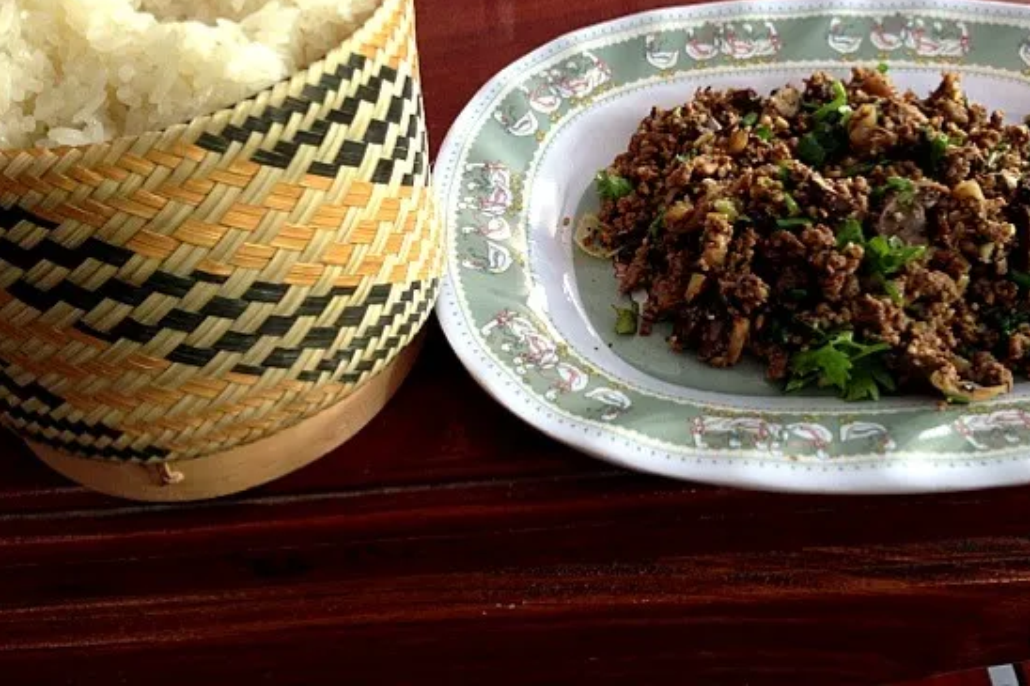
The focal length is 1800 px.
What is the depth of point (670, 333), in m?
0.564
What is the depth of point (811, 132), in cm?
60.1
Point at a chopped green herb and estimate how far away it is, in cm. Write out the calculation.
Pixel: (842, 367)
Opposite edges: (792, 365), (888, 371)
Apparent span = √((888 - 792)² + (371 - 365)²) = 96 px
True span ≈ 2.9 cm
Distance from the camera = focal length · true span / apparent span = 1800 · 2.9 / 96 = 54.4 cm
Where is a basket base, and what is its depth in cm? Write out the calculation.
Pixel: (239, 459)
Opposite edges: (62, 474), (416, 358)
Apparent span = √((416 - 62)² + (474 - 358)²) = 373 px
True span ≈ 10.5 cm
Distance from the camera = focal length · true span / apparent span = 1800 · 10.5 / 373 = 50.7 cm
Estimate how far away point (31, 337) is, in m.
0.452
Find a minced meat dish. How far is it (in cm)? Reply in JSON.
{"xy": [869, 239], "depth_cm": 55.6}
